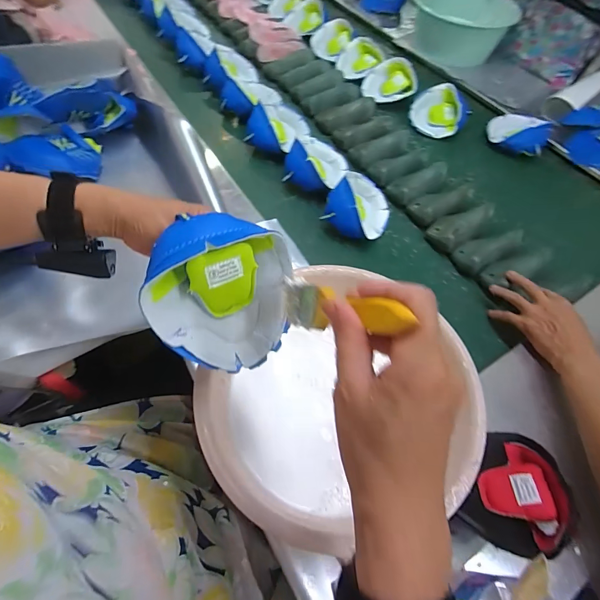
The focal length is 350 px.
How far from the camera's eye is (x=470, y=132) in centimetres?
96.3

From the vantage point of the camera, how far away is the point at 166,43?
1064 mm

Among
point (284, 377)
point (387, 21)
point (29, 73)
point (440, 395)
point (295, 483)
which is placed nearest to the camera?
point (440, 395)

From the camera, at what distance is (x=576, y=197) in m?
0.86

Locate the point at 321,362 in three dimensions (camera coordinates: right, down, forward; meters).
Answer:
(0.029, 0.085, 0.480)

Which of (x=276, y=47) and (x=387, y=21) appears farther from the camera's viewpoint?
(x=387, y=21)

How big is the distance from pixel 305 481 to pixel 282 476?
0.087 ft

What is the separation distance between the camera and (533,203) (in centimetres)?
83.6

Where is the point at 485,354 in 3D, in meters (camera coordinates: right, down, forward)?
(0.322, 0.095, 0.612)

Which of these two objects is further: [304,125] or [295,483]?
[304,125]

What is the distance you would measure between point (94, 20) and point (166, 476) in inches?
52.55

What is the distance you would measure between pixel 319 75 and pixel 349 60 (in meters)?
0.21

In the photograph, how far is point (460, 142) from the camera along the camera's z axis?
94.6cm

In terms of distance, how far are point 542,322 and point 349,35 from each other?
1.01 metres

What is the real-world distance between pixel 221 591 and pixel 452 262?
63.0 cm

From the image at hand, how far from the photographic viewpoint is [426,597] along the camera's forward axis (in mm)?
165

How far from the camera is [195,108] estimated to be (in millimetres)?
949

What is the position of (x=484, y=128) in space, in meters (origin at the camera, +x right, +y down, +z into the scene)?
(0.500, -0.464, 0.956)

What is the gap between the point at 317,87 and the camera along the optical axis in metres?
0.93

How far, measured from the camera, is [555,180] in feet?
2.89

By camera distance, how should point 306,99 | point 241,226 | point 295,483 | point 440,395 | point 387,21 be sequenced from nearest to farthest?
1. point 440,395
2. point 241,226
3. point 295,483
4. point 306,99
5. point 387,21

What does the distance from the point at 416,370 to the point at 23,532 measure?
222mm
